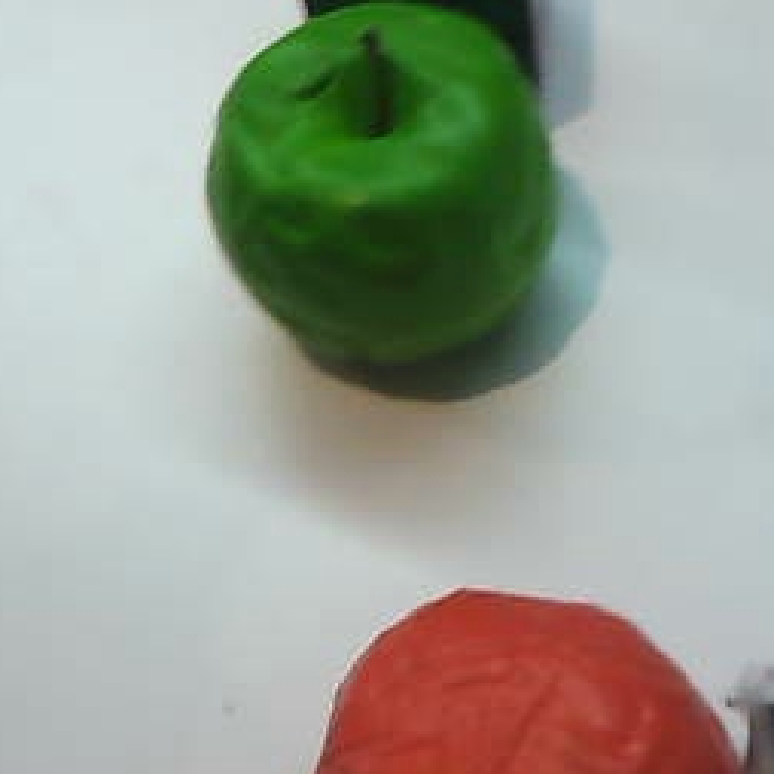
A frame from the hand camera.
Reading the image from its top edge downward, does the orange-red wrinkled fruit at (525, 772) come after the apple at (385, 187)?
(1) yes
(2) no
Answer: (1) yes
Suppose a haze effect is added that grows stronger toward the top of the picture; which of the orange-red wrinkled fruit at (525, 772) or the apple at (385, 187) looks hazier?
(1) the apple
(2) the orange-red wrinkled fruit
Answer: (1) the apple
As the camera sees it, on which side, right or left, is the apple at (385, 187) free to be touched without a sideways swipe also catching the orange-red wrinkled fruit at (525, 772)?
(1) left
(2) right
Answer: (1) left
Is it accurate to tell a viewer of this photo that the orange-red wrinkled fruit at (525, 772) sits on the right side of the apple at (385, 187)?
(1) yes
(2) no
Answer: (1) yes
